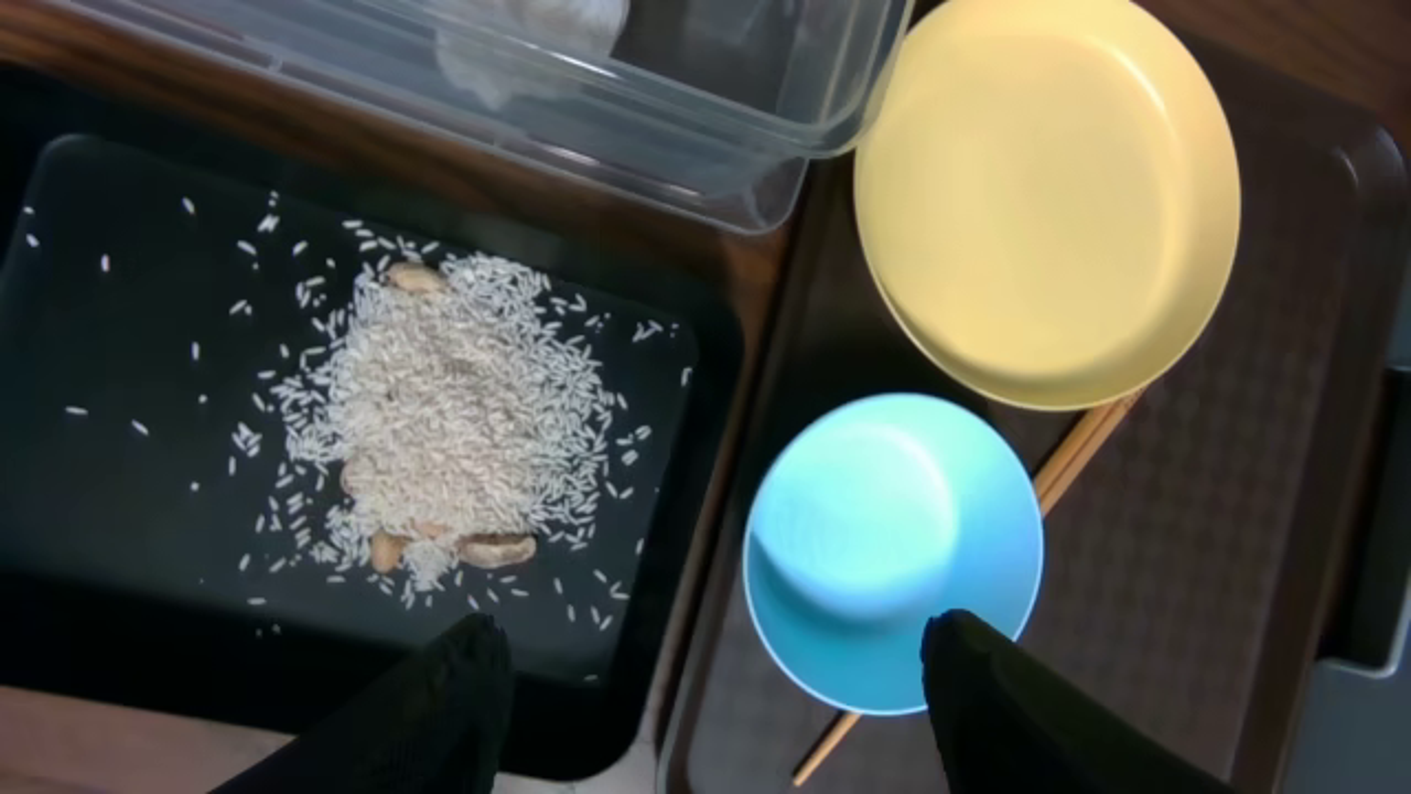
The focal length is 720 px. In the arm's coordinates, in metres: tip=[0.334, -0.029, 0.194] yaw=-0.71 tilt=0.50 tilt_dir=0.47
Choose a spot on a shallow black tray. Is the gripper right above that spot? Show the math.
Shallow black tray: at (115, 640)
Where the gripper would land: (606, 481)
Error right in the image ≈ -0.176 m
Error up in the image ≈ -0.055 m
Image right, in the arm's axes = (cos(yaw), sin(yaw)) = (cos(-0.71), sin(-0.71)) = (0.758, -0.652)
Image up, in the arm's axes = (-sin(yaw), cos(yaw)) = (0.652, 0.758)
Move = error right × image right + error up × image up = -0.176 × (0.758, -0.652) + (-0.055) × (0.652, 0.758) = (-0.169, 0.073) m
Target = tip + move = (0.334, -0.029) + (-0.169, 0.073) = (0.165, 0.044) m
Length of the move = √((-0.169)² + 0.073²) = 0.184 m
Lined up (within 0.02 m)? 0.184 ≥ 0.02, so no
